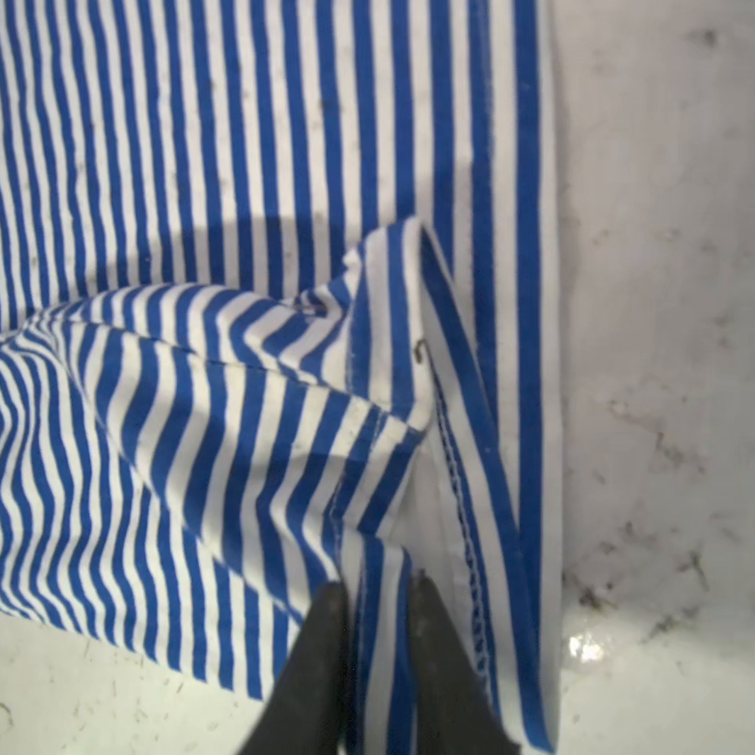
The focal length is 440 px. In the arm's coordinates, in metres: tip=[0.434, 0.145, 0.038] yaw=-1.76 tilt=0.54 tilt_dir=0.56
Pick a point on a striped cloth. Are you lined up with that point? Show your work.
Striped cloth: at (155, 230)
Going straight down, the gripper lands at: (374, 606)
Offset right in the picture ≈ -0.078 m
Offset up in the picture ≈ 0.083 m
Picture right, in the arm's axes = (cos(yaw), sin(yaw)) = (cos(-1.76), sin(-1.76)) = (-0.188, -0.982)
Picture up, in the arm's axes = (-sin(yaw), cos(yaw)) = (0.982, -0.188)
Move = offset right · picture right + offset up · picture up = -0.078 · (-0.188, -0.982) + 0.083 · (0.982, -0.188) = (0.096, 0.061) m
New position = tip + move = (0.434, 0.145) + (0.096, 0.061) = (0.530, 0.206) m
Distance to move = √(0.096² + 0.061²) = 0.114 m
Lined up (within 0.02 m)? 0.114 ≥ 0.02, so no
